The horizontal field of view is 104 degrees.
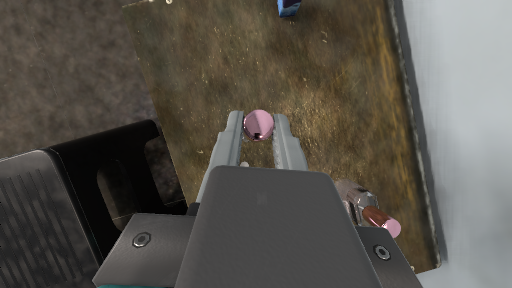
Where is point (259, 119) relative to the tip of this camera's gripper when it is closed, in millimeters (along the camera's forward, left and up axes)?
(-21, -1, -1)

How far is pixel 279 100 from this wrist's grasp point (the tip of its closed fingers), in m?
0.14

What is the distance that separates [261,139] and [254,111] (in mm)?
21

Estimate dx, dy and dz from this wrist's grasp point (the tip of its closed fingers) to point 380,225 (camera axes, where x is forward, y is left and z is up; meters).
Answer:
(0.042, -0.128, -0.103)

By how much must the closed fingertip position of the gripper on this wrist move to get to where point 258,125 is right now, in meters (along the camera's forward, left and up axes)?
(-0.022, 0.000, -0.005)

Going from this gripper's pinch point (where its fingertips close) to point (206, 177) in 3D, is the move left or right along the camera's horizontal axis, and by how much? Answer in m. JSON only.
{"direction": "left", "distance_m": 0.024}

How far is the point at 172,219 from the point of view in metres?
0.06

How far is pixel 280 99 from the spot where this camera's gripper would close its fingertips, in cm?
14.3

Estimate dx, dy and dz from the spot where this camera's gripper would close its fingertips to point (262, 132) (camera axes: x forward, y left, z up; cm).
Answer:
(-2.1, -0.3, -1.0)

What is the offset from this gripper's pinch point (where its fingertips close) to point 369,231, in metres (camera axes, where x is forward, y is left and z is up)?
(-0.104, -0.034, -0.046)

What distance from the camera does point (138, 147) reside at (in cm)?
73.4

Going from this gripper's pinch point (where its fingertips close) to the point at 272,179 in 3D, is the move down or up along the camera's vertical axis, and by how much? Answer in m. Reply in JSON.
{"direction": "down", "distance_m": 0.027}

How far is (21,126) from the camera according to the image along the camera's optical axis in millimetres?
862

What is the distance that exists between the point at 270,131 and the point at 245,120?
0.79 inches

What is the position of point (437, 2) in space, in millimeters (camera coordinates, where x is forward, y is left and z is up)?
(260, -235, 183)

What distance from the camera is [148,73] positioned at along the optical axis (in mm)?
287

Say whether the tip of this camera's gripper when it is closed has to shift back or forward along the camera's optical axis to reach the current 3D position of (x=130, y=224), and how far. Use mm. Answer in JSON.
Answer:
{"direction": "back", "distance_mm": 109}

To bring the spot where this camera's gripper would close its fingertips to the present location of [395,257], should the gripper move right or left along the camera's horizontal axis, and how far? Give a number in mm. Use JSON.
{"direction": "right", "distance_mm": 38}

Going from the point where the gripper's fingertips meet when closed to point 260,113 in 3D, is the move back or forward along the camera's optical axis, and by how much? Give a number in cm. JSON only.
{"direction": "back", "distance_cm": 2.0}

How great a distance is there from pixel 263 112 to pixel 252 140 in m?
0.02
